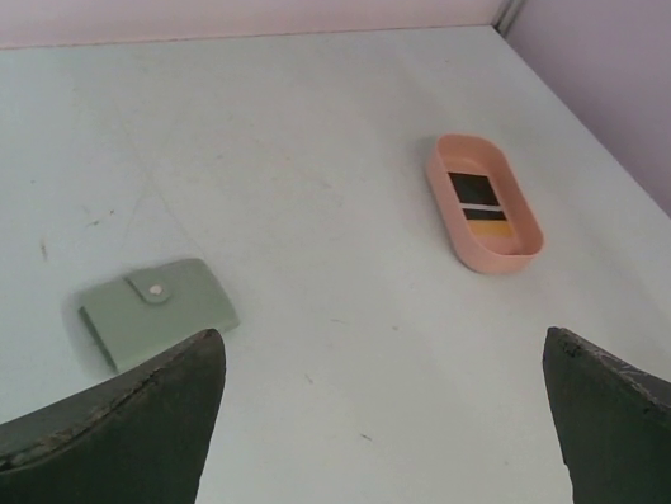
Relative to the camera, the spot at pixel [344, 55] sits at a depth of 78 centimetres.
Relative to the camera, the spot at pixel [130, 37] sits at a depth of 67 centimetres.
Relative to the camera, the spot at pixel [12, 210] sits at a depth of 50 centimetres.
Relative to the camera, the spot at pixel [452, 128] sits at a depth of 75 centimetres.
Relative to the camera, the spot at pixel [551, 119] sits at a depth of 84 centimetres.
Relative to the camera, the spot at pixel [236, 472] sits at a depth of 42 centimetres.
